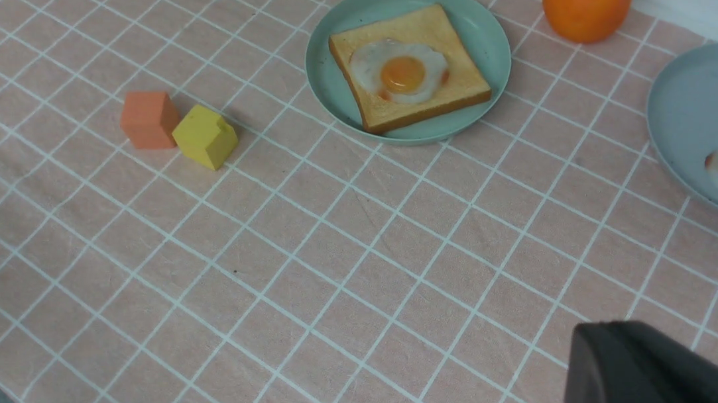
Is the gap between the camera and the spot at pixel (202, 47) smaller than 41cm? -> nope
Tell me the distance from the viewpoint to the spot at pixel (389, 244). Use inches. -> ~19.1in
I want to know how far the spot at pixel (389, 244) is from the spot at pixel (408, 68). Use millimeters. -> ~164mm
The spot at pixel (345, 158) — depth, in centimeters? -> ~52.9cm
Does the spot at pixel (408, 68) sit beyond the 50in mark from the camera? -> nope
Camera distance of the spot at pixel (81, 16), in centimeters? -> ~63.3cm
